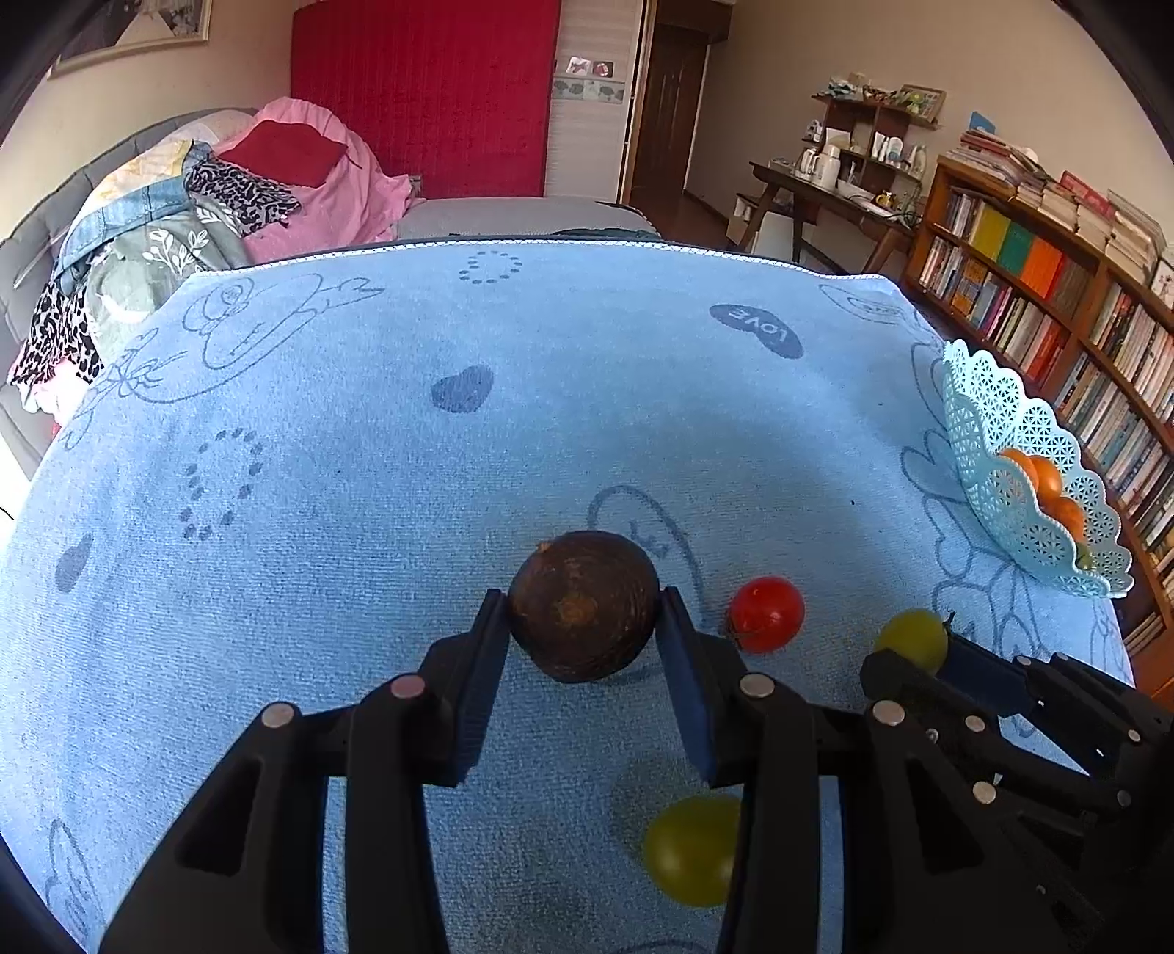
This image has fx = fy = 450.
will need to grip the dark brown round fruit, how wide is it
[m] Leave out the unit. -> 0.04
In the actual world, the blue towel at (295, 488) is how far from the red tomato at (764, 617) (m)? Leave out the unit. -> 0.19
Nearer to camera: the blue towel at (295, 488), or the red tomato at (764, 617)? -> red tomato
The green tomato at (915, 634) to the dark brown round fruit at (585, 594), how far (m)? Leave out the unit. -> 0.11
